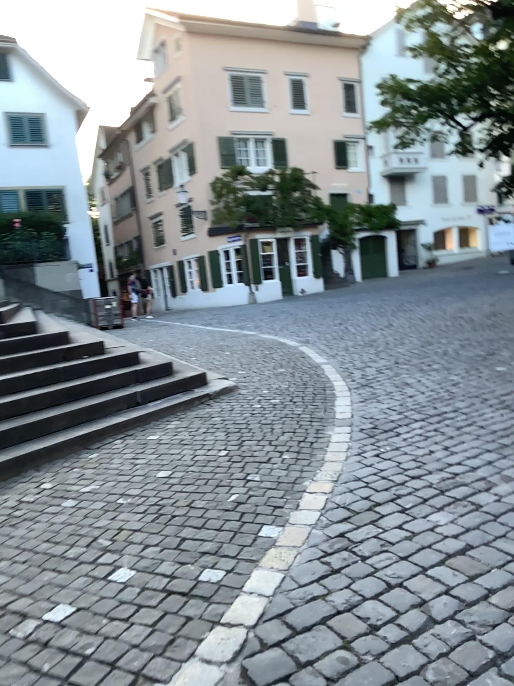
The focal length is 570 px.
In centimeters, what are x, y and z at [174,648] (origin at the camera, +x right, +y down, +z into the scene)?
(-30, 114, 207)

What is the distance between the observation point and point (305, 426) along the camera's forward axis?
468 centimetres

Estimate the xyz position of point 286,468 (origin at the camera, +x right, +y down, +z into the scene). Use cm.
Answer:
(20, 89, 379)

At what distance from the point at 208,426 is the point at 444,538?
103 inches

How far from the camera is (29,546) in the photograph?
298 centimetres

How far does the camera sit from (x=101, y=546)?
2.90 m

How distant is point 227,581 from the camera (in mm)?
2496

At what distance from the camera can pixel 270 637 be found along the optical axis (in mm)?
2086

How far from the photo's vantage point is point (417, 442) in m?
3.98

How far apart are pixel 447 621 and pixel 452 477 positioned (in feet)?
4.41

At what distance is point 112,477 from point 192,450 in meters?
0.67

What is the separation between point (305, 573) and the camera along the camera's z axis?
2.50 meters

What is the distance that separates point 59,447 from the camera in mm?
4590

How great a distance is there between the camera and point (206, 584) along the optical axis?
8.15ft

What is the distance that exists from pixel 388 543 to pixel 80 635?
138cm

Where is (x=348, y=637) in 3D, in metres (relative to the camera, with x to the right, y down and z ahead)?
(0.33, 1.08, 2.03)

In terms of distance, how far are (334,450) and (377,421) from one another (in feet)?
2.36
